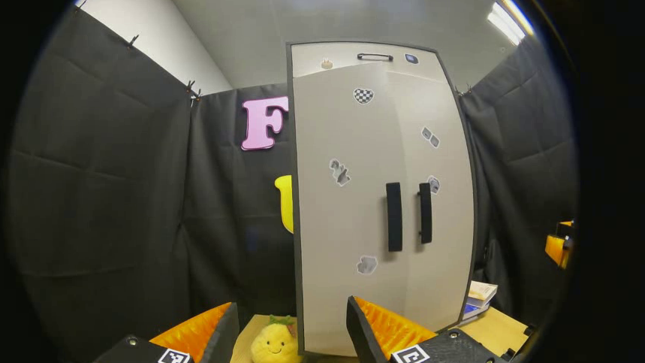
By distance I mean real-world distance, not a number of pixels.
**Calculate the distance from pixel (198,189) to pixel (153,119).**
494 mm

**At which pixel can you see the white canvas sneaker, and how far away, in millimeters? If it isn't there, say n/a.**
n/a

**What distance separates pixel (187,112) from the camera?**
1241 mm

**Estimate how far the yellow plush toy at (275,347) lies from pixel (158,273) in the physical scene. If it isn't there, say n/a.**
713 mm

